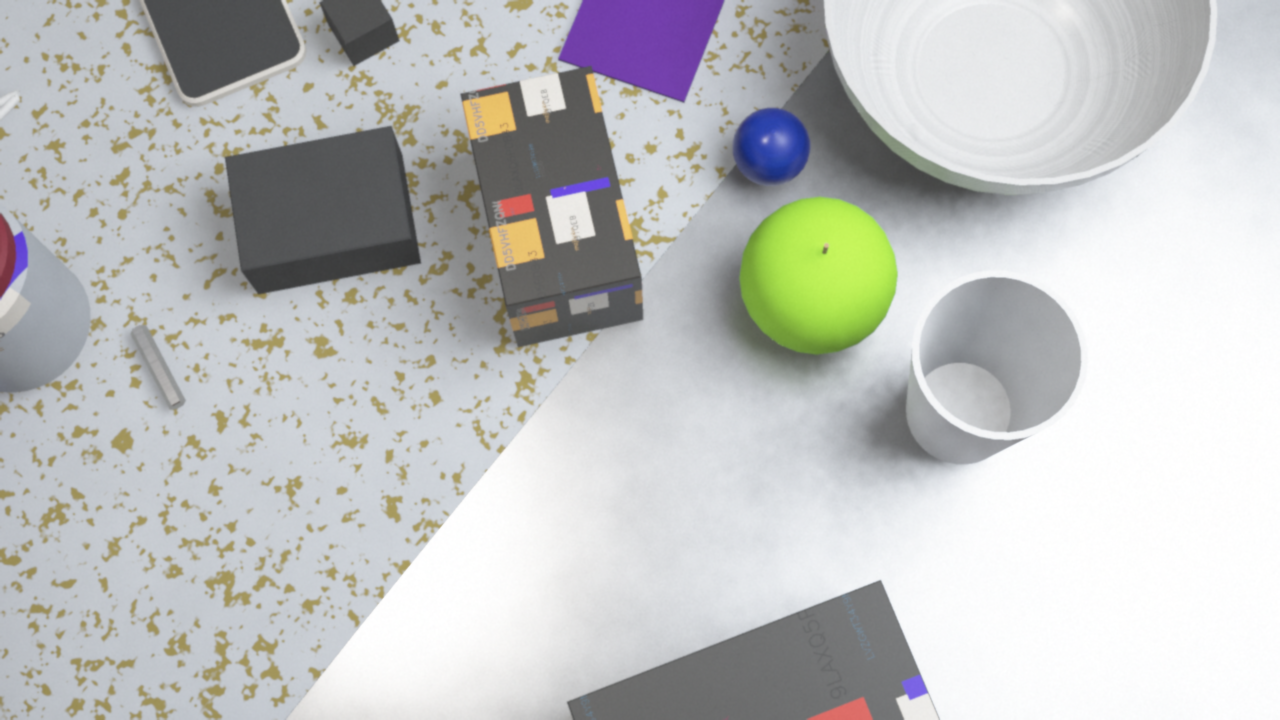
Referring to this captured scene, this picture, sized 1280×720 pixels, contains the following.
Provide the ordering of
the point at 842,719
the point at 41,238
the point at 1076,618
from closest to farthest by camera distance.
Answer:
the point at 842,719, the point at 1076,618, the point at 41,238

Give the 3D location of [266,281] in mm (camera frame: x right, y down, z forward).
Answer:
(-191, -40, 887)

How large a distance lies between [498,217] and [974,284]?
22.8 cm

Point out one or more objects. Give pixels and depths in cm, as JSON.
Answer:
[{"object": "ball", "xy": [771, 146], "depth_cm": 88.1}, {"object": "cube", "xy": [360, 27], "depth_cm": 91.3}]

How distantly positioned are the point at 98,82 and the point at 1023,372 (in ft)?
1.681

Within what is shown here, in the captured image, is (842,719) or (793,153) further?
(793,153)

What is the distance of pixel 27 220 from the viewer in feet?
3.009

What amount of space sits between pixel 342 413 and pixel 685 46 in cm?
26.8

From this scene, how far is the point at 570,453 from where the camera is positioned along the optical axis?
2.893ft

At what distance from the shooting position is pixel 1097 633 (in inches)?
33.62

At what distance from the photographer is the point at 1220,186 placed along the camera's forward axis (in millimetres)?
915

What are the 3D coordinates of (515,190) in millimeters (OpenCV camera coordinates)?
(-60, -82, 841)

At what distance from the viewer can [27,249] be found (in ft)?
2.655

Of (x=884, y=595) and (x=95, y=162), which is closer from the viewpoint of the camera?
(x=884, y=595)

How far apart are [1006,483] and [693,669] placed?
7.75 inches

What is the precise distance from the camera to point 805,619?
2.613 feet

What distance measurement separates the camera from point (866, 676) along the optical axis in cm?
78.9

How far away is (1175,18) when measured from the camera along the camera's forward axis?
0.887m
